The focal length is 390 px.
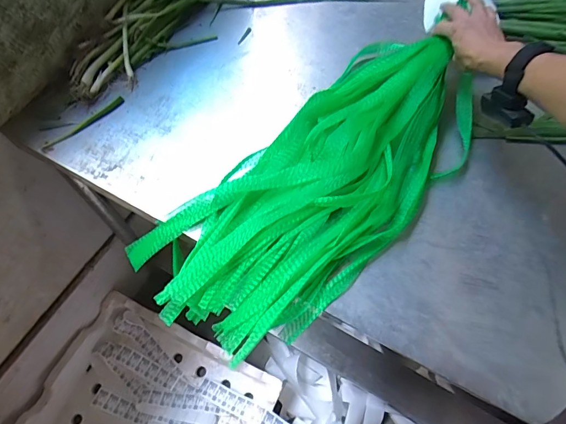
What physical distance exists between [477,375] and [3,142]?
80.1 centimetres

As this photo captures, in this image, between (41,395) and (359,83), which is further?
(41,395)

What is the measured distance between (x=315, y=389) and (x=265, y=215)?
2.873 ft

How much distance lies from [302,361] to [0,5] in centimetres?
109.4

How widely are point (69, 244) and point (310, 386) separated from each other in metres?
0.797

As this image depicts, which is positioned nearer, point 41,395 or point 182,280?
point 182,280

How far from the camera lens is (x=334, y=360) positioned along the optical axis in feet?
3.502

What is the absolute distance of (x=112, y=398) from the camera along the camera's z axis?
3.798ft

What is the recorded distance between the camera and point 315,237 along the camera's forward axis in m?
0.525

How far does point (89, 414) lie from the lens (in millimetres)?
1188

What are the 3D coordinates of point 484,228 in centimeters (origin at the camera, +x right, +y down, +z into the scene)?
(28.9, 2.4, 55.3)

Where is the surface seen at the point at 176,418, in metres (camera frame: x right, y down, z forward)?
(-0.306, 0.593, 1.127)

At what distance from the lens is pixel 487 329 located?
0.495m

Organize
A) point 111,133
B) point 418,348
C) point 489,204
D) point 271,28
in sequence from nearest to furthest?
point 418,348, point 489,204, point 111,133, point 271,28

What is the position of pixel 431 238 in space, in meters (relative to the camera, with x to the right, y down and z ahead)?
(0.210, 0.038, 0.546)

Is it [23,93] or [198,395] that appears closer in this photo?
[23,93]

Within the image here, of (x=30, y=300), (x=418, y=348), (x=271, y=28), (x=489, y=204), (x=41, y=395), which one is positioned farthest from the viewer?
(x=41, y=395)

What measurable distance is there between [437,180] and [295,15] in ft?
1.491

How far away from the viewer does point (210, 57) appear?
27.92 inches

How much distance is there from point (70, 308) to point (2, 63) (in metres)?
0.761

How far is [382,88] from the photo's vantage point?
58.0 centimetres

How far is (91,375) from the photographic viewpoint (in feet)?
3.965

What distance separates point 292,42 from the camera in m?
0.737
